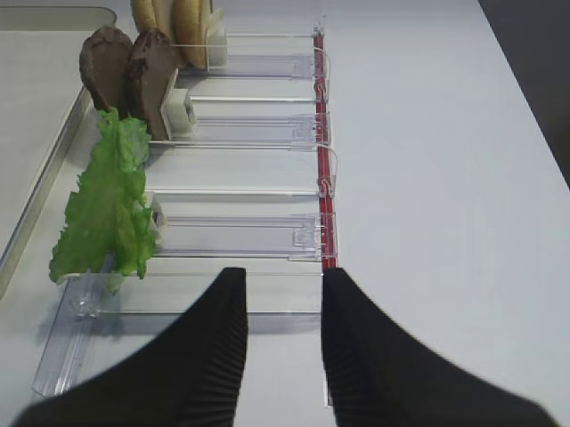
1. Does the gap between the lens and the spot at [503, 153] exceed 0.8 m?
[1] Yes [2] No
2
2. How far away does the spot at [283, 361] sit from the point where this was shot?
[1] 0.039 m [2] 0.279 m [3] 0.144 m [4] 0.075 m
2
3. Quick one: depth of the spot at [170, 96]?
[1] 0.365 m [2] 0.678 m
1
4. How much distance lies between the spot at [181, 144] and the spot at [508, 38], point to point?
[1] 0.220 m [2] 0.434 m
2
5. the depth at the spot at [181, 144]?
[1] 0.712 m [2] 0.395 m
2
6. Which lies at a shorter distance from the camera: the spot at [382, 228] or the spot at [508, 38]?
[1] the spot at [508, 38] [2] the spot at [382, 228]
2
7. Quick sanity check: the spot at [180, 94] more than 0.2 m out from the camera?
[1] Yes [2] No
1
